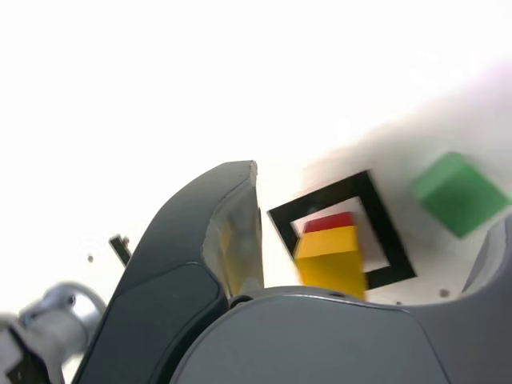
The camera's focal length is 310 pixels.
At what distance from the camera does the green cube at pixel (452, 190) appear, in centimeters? 20.6 centimeters.
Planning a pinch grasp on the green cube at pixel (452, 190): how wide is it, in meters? 0.051 meters.
